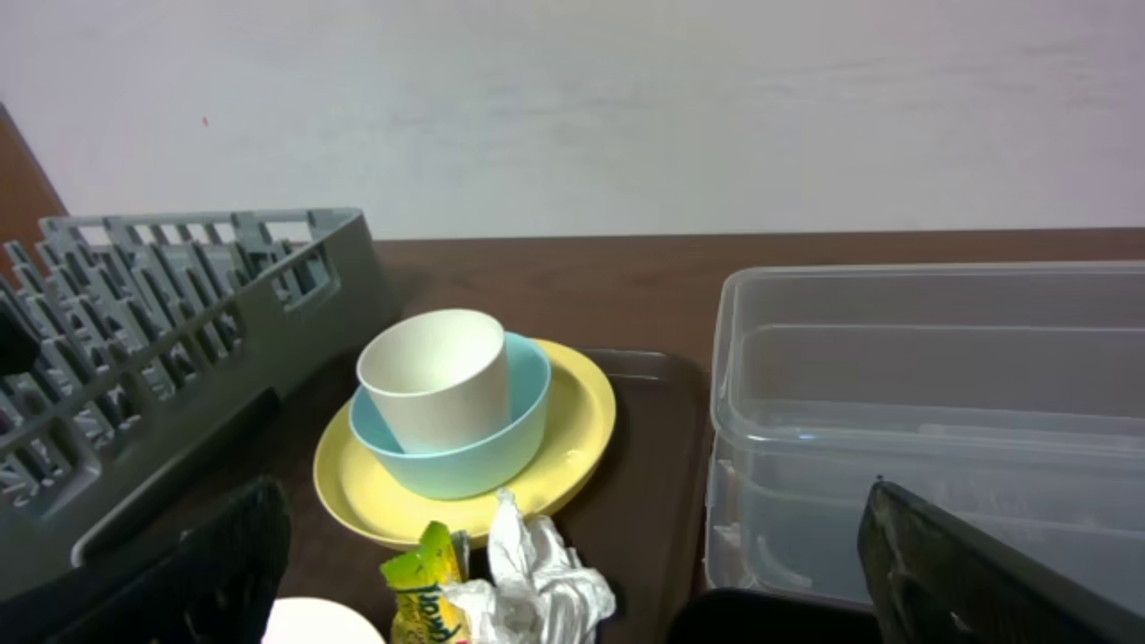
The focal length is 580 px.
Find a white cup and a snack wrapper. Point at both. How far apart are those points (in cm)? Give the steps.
White cup: pixel (435, 364), depth ≈ 32.3 cm
Snack wrapper: pixel (426, 569), depth ≈ 26.3 cm
Difference across the image ≈ 9.0 cm
Depth difference = 32.3 − 26.3 = 6.0 cm
Distance = √(difference across the image² + depth difference²) = √(9.0² + 6.0²) = 10.8 cm
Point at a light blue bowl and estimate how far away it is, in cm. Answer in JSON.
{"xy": [458, 473], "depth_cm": 30.5}
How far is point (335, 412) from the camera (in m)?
0.417
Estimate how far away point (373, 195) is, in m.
0.686
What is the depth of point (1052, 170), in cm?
48.0
